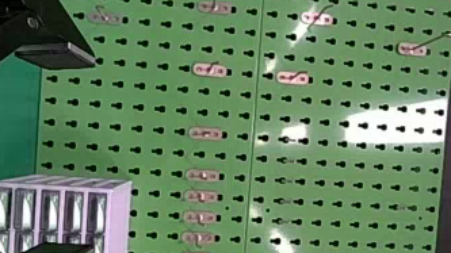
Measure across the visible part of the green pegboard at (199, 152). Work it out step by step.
Actual size ≈ 99.4 cm
Edge pixels: (38, 152), (442, 152)
Apparent size = 442 - 38 = 404 px
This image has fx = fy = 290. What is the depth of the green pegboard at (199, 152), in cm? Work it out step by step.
Depth = focal length * actual size / apparent size = 290 * 99.4 / 404 = 71.4 cm
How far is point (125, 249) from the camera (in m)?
0.661
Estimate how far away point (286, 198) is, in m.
0.717
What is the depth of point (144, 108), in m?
0.685
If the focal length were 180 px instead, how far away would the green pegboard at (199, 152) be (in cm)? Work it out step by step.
Depth = focal length * actual size / apparent size = 180 * 99.4 / 404 = 44.3 cm
